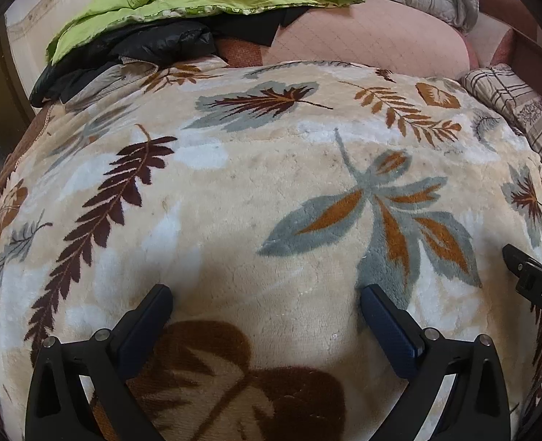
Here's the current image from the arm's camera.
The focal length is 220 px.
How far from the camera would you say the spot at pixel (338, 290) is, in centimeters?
10.3 cm

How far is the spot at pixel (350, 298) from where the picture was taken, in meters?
0.100 m

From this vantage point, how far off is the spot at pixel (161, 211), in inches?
5.3 in

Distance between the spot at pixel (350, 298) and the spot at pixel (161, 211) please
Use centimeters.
12.3 cm

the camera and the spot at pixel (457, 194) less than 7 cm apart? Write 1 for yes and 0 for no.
0

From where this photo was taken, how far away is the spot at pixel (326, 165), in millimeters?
154 mm

